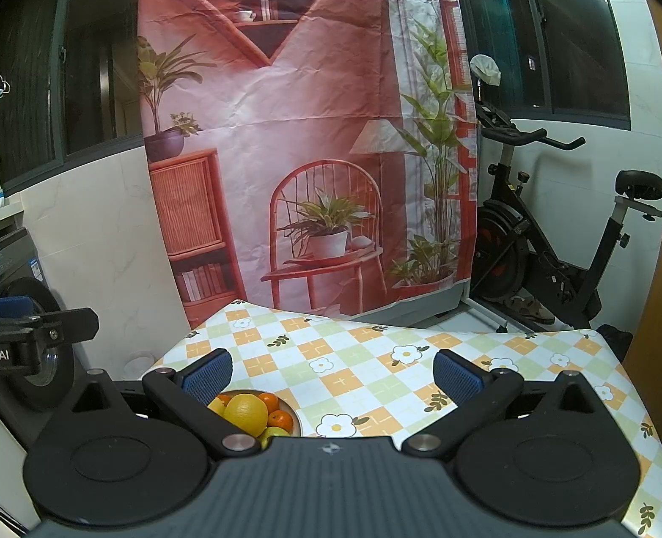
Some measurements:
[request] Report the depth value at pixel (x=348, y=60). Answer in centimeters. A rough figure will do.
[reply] Roughly 89 cm.
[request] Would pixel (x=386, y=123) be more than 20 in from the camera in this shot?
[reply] Yes.
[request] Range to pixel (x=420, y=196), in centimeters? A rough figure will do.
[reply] Roughly 117 cm.
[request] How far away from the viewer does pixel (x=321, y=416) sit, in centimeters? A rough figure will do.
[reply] Roughly 43 cm.
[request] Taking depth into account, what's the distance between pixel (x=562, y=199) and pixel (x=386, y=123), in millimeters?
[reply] Roughly 947 mm.
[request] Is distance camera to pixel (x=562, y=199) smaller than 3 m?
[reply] Yes.
